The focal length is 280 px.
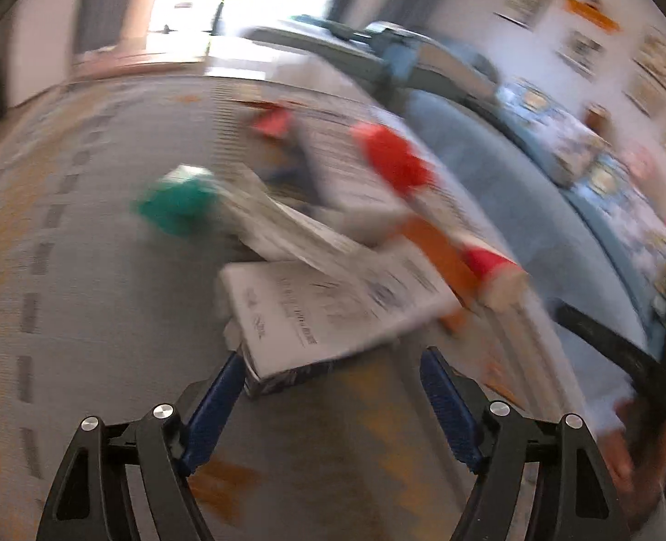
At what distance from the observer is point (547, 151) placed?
0.930 meters

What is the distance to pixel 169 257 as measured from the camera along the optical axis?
0.156 metres

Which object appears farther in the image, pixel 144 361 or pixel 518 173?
pixel 518 173

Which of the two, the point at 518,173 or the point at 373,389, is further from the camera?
the point at 518,173

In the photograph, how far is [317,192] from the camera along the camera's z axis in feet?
0.567

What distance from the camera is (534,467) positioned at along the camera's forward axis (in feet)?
0.496

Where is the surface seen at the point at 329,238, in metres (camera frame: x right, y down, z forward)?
(-0.002, -0.016, 0.140)

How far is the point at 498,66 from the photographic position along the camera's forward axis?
1357mm

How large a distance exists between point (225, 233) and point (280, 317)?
9.4cm

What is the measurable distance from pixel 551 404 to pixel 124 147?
0.504 m

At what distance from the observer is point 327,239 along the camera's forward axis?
5.49 inches

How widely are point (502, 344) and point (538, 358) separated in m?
0.071

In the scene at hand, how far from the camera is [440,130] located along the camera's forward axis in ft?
3.197

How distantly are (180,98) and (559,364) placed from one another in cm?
59.8

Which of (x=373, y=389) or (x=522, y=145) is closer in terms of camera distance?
(x=373, y=389)

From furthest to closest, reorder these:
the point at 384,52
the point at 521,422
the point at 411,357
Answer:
1. the point at 384,52
2. the point at 411,357
3. the point at 521,422

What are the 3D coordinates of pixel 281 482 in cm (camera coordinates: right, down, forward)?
(-2.5, 10.1, 10.5)

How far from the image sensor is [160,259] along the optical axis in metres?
0.152

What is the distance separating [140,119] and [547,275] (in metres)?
1.018

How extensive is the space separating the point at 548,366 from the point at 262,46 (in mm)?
1043

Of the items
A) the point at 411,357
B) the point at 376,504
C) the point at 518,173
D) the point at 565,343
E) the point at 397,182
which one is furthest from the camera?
the point at 518,173

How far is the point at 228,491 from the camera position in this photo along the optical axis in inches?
3.67

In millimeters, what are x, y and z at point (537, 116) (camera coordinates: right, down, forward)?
(1063, -819, 1016)
